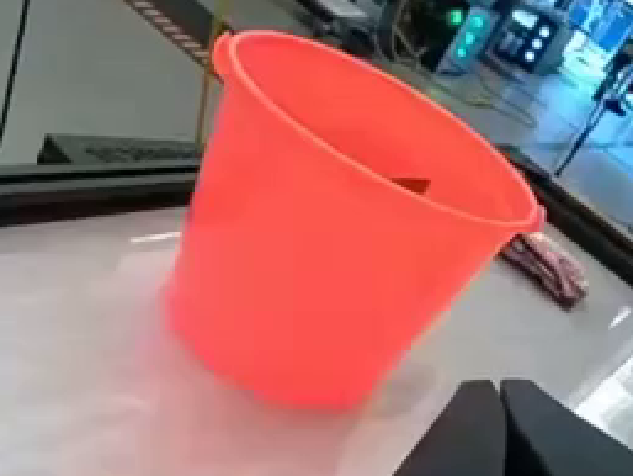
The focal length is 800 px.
How far from the camera would you say pixel [131, 1] is? Round it. Tell me briefly.
Answer:
I'd say 133 inches.
Compared to pixel [267, 112], how much farther from the lens is pixel [392, 3]? Round it. Tell me briefly.
Answer:
by 162 inches
please estimate depth for pixel [321, 455]
Round it. Tell me briefly.
Answer:
Maybe 14 inches.
Pixel [77, 361] or pixel [631, 60], which one's closer? Tell me briefly.
Answer:
Closer: pixel [77, 361]
distance camera pixel [269, 457]
Round it. Tell me briefly.
Answer:
Maybe 13 inches.
